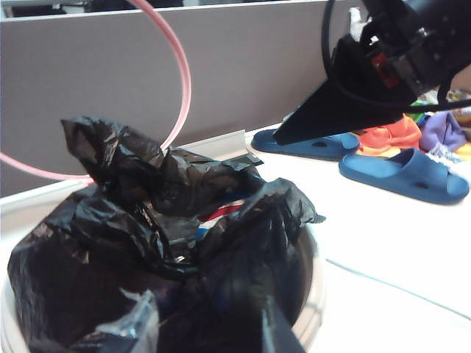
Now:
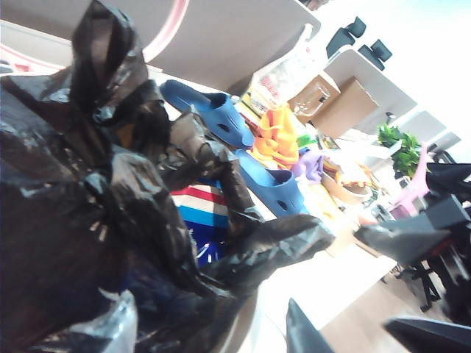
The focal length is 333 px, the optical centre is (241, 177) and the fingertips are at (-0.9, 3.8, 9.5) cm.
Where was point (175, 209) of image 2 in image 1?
[135, 223]
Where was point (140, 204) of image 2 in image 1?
[99, 228]
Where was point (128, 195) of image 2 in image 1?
[89, 226]
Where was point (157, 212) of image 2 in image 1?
[116, 229]
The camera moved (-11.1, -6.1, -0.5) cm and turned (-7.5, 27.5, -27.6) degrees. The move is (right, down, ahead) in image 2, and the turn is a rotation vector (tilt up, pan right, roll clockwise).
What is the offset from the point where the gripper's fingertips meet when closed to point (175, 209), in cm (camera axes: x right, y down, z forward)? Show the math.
Same point in image 1: (135, 223)
Lens distortion: small
With the camera's turn undone = (135, 223) rotated by (7.5, -27.5, 27.6) degrees = (-89, 67)
Shift in x = -89 - 175 = -264 px
Pixels from centre = -89 - 241 = -330 px
Depth = (focal length * move right - pixels from centre * move ahead) / shift = (333 * (-11.1) - (-330) * (-0.5)) / (-264) = (-3696.3 - 165) / (-264) = -3861.3 / (-264) = 14.6 cm
Right of the camera = (x - centre x) * depth / focal length = (175 - 241) * 14.6 / 333 = -2.9 cm
Down from the camera = (y - centre y) * depth / focal length = (209 - 177) * 14.6 / 333 = 1.4 cm
Offset = (right, down, depth) - fingertips = (-2.9, 1.4, 14.6) - (-0.9, 3.8, 9.5) = (-2.0, -2.4, 5.1) cm
Between the fingers? no
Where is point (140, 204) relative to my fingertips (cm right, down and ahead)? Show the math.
Same point in image 1: (99, 228)
Lens distortion: small
With the camera's turn undone = (99, 228) rotated by (7.5, -27.5, 27.6) degrees = (-158, 43)
Shift in x = -158 - 140 = -298 px
Pixels from centre = -158 - 241 = -399 px
Depth = (focal length * move right - pixels from centre * move ahead) / shift = (333 * (-11.1) - (-399) * (-0.5)) / (-298) = (-3696.3 - 199.5) / (-298) = -3895.8 / (-298) = 13.1 cm
Right of the camera = (x - centre x) * depth / focal length = (140 - 241) * 13.1 / 333 = -4.0 cm
Down from the camera = (y - centre y) * depth / focal length = (204 - 177) * 13.1 / 333 = 1.1 cm
Offset = (right, down, depth) - fingertips = (-4.0, 1.1, 13.1) - (-0.9, 3.8, 9.5) = (-3.1, -2.7, 3.6) cm
Between the fingers? no
